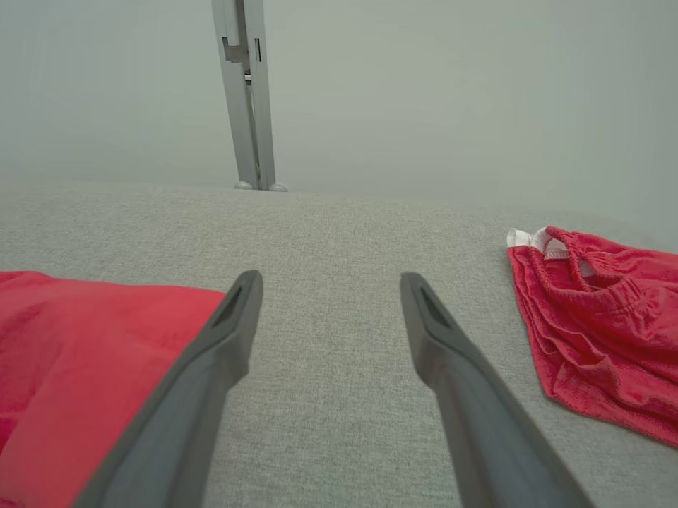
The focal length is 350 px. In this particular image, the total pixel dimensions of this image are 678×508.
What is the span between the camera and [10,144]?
2.129ft

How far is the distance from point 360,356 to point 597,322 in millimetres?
145

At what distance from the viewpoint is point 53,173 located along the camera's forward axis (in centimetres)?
68.9

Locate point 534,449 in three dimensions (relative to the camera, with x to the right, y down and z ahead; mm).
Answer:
(33, 33, 59)

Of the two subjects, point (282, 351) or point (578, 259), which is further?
point (578, 259)

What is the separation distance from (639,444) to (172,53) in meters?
0.72

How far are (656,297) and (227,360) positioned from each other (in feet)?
0.85

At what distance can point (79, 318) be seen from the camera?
162mm

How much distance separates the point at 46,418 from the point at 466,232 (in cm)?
33.7

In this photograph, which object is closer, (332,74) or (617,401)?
(617,401)

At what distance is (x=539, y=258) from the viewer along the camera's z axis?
0.927ft

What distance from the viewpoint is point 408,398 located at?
7.85 inches

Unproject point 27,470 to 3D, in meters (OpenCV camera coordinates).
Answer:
(-0.120, 0.084, 0.123)

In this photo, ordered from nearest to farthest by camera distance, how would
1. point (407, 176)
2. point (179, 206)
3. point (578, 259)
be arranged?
point (578, 259) → point (179, 206) → point (407, 176)

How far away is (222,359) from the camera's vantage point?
0.08 m

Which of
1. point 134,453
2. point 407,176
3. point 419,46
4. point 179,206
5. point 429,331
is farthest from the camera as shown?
point 407,176

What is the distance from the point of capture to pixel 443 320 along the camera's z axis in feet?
0.29

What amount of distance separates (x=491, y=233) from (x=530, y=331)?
5.25 inches

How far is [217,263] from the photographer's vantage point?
28.3 cm

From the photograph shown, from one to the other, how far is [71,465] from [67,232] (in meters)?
0.27

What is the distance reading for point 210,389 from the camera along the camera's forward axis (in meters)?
0.07

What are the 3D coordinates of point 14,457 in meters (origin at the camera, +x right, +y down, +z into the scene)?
(-0.130, 0.082, 0.128)

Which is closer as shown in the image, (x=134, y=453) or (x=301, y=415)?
(x=134, y=453)
